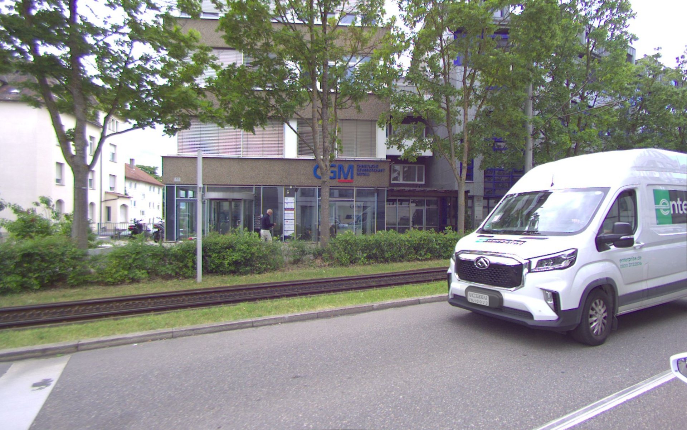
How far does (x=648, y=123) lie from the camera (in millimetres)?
24826

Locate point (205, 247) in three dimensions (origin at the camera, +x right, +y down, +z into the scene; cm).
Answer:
(-367, 74, 917)

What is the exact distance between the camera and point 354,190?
18226 millimetres

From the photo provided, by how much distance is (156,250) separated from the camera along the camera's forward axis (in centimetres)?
893

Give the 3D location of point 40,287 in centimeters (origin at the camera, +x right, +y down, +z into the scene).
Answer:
(-637, 140, 734)

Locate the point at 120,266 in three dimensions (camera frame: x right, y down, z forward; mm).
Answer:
(-5216, 1082, 8140)

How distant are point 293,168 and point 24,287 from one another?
11957mm

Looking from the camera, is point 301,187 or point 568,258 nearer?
point 568,258

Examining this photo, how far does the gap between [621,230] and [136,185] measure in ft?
213

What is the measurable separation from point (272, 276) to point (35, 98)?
23.8ft

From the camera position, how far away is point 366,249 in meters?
11.7

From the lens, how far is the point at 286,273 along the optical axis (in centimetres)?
950

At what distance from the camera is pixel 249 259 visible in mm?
9635

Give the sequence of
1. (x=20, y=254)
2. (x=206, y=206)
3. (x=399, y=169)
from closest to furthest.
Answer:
1. (x=20, y=254)
2. (x=206, y=206)
3. (x=399, y=169)

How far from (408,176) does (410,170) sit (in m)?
0.66

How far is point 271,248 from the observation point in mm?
10422

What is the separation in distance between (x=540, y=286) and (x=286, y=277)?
20.1 feet

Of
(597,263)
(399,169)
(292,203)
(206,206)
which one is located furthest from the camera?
(399,169)

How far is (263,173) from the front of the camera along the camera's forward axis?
1780cm

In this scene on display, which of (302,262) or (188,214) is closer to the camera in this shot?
(302,262)

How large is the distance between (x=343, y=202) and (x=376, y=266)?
324 inches

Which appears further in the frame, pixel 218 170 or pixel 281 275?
pixel 218 170

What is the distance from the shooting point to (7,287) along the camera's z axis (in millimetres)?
7196
